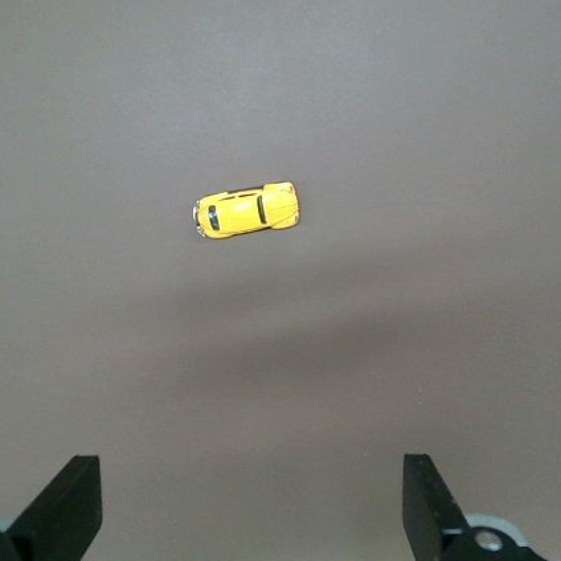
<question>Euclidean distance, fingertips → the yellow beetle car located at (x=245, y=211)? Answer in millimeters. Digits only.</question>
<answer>377</answer>
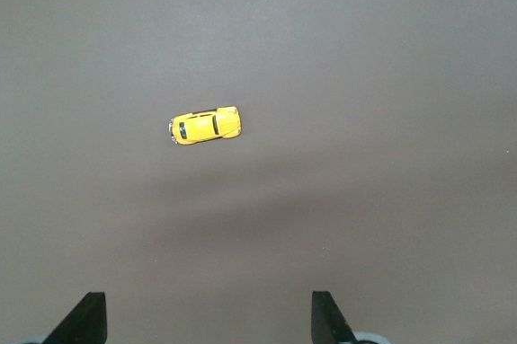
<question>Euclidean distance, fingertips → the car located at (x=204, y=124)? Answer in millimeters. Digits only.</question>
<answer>377</answer>
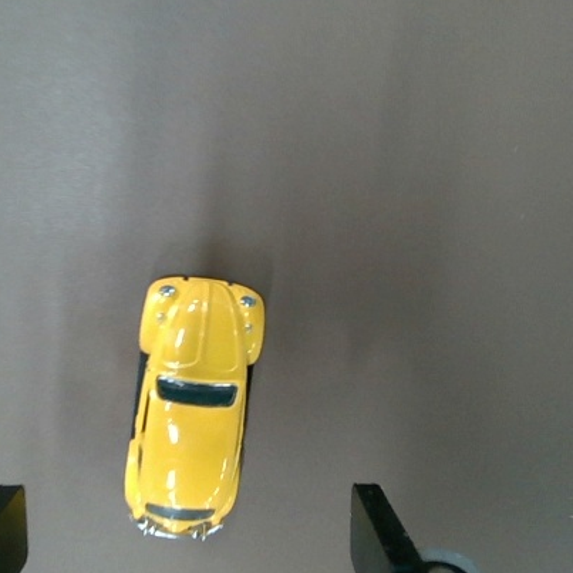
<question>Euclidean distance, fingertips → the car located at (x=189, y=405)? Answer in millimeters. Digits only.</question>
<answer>39</answer>
